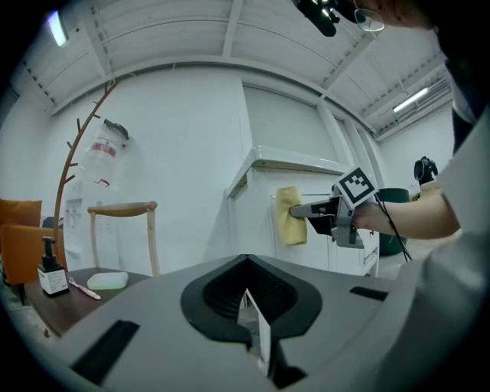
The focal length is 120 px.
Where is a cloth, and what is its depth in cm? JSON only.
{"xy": [290, 219], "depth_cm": 28.3}
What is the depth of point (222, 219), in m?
0.77
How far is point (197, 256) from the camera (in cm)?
67.4
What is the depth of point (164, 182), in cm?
72.3
